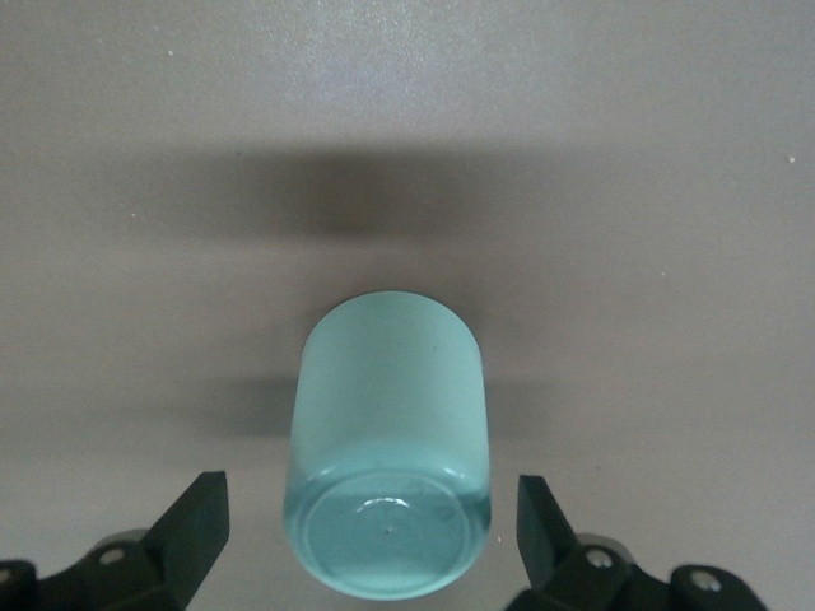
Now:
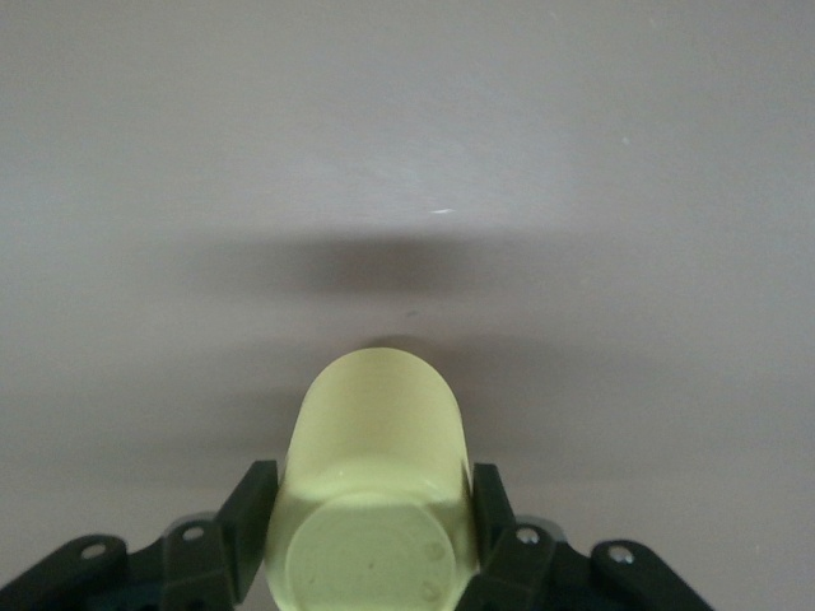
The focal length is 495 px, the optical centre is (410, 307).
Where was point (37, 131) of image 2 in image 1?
out of view
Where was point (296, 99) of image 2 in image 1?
out of view
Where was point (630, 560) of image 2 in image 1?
on the gripper
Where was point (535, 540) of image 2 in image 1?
on the gripper
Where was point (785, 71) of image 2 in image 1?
out of view
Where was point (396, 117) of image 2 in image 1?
out of view
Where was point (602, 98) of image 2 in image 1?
out of view
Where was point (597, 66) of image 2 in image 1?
out of view
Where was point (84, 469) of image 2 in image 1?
out of view
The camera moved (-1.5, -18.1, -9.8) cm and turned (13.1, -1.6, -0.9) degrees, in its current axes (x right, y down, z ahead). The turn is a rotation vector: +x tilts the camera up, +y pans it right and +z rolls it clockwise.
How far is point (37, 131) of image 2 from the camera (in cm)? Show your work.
Same point in image 1: out of view, so can't triangulate
Depth by eye ≈ 23.8 cm
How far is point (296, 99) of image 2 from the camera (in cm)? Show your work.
Same point in image 1: out of view, so can't triangulate
Depth by eye ≈ 23.5 cm
